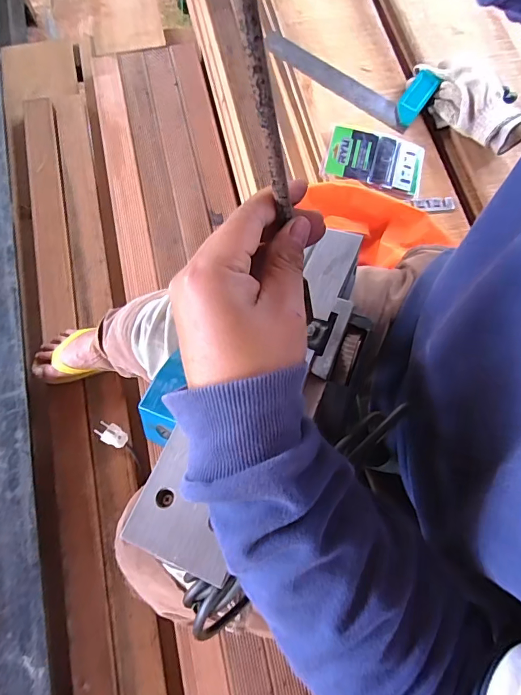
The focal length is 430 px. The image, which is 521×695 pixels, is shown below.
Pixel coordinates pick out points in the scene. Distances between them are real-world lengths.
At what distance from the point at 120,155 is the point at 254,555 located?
106.0 cm

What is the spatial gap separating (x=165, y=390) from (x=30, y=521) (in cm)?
58.7

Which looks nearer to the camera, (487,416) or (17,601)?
(487,416)

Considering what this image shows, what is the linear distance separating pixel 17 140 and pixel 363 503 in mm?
1246

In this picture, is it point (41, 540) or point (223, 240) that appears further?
point (41, 540)

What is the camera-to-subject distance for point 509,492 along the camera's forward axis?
228mm

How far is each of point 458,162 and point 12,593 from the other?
101.5 cm

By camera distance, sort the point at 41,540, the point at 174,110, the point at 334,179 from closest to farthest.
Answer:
the point at 334,179, the point at 41,540, the point at 174,110

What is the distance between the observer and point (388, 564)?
0.24m

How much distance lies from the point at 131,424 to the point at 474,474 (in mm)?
695

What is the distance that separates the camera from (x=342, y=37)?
30.77 inches

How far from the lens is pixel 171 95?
3.535 feet

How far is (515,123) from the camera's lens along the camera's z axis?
0.65 meters

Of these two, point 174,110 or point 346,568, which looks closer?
point 346,568

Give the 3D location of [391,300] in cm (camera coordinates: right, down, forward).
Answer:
(12.8, -4.6, 42.3)

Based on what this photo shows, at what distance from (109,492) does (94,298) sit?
0.41 meters

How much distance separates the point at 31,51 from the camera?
3.945ft

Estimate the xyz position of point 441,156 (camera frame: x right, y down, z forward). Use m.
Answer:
(0.301, -0.317, 0.710)

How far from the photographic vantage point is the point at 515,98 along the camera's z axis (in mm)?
722

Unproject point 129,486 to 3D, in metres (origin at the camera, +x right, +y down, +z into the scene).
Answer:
(-0.245, 0.260, 0.815)

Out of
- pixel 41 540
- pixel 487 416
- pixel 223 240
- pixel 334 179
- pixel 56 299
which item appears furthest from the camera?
pixel 56 299

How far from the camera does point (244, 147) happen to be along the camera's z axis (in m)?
0.91

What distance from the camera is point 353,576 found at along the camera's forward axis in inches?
8.87
